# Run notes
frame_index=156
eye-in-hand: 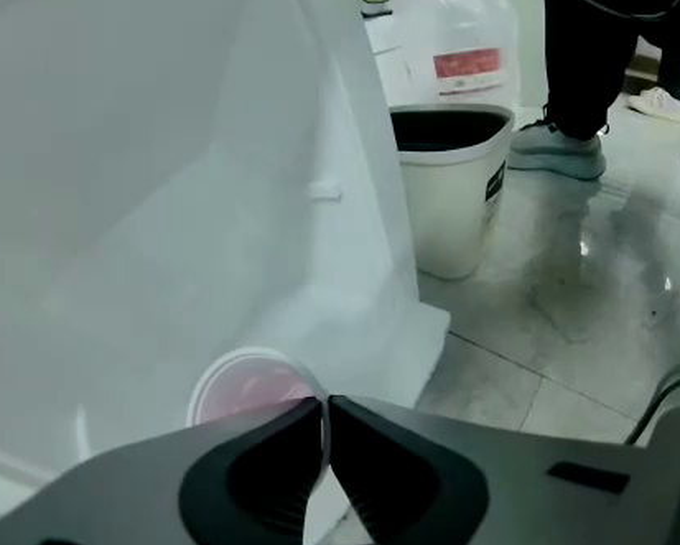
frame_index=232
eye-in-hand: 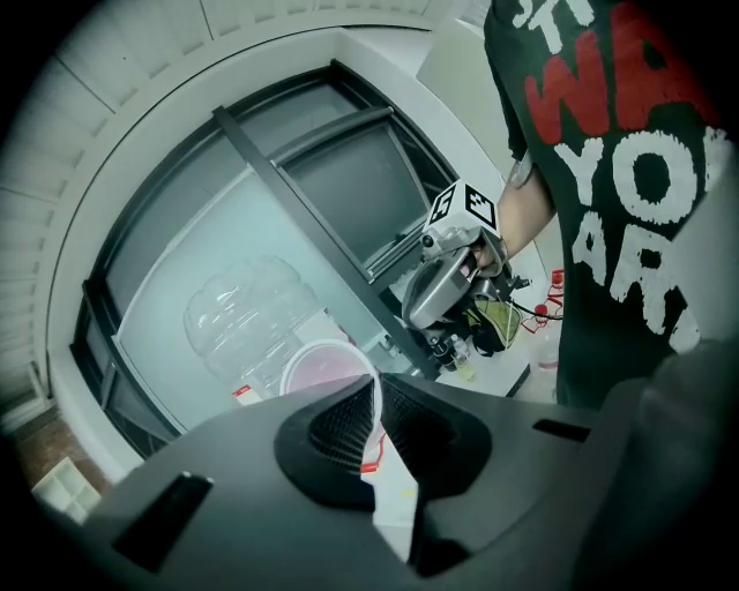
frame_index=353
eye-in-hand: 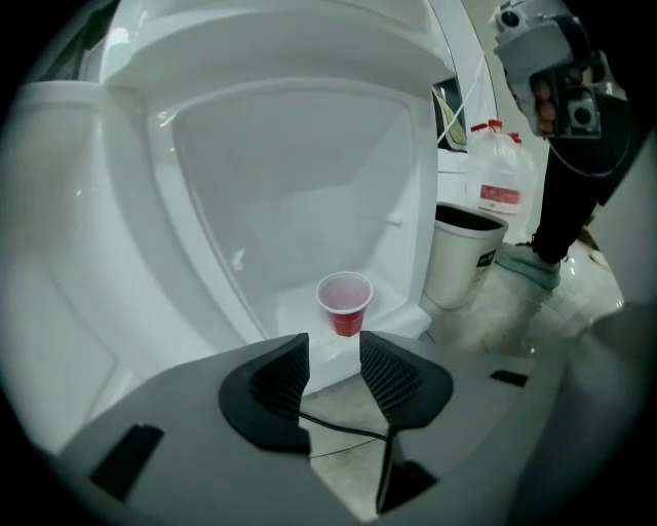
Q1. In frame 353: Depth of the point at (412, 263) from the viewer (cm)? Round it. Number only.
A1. 23

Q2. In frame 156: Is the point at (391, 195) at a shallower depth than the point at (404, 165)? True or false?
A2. True.

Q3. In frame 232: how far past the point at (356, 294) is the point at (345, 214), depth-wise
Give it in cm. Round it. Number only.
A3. 14

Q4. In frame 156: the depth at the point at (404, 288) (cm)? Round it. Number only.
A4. 28

